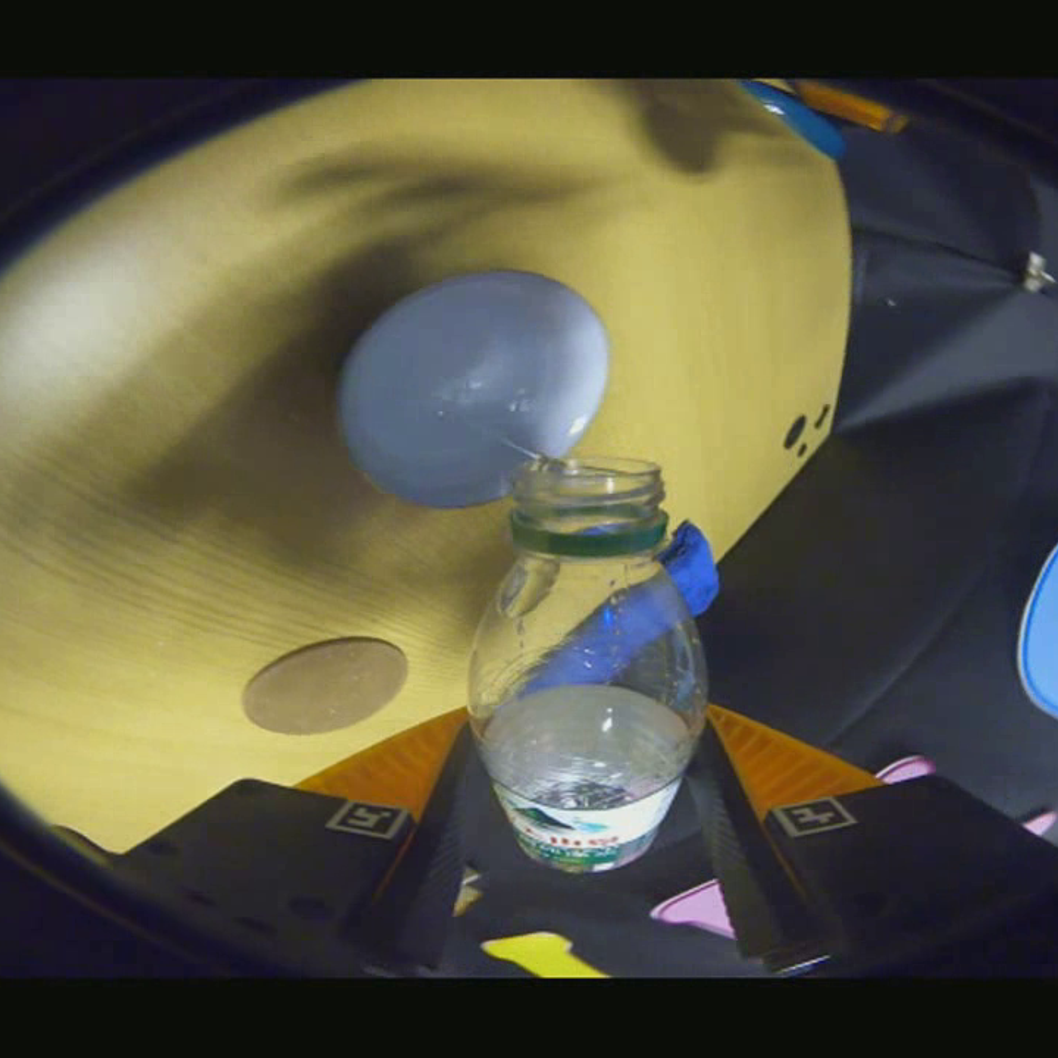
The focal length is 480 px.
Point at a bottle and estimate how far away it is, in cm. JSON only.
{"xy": [587, 707], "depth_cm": 10.5}
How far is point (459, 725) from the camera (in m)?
0.137
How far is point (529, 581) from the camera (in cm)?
10.8
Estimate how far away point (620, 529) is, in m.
0.098
